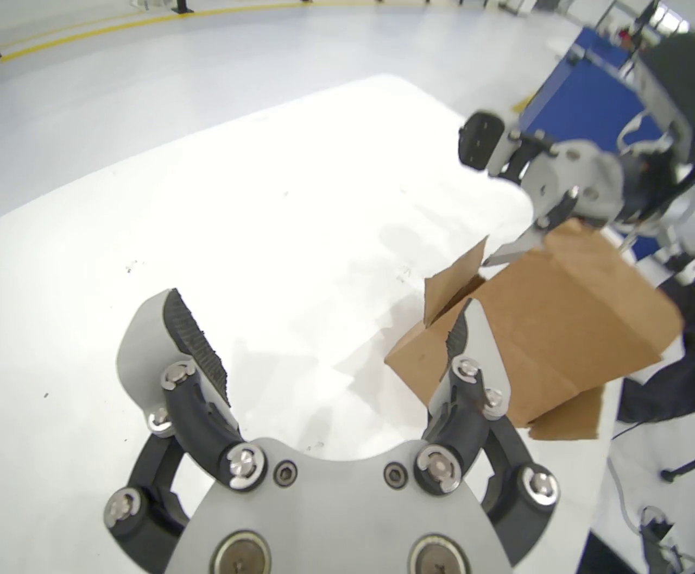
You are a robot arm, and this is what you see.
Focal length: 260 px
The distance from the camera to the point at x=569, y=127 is 75.2 centimetres.
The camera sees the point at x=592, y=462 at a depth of 22.9 centimetres.
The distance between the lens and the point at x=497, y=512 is 6.2 centimetres.
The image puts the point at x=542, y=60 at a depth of 339.9 centimetres.
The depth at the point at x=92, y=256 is 22.2 centimetres.
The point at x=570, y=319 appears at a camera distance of 12.1 centimetres.
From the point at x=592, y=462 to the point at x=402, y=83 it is 65.8 centimetres.
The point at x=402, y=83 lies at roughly 50.5 centimetres from the camera.
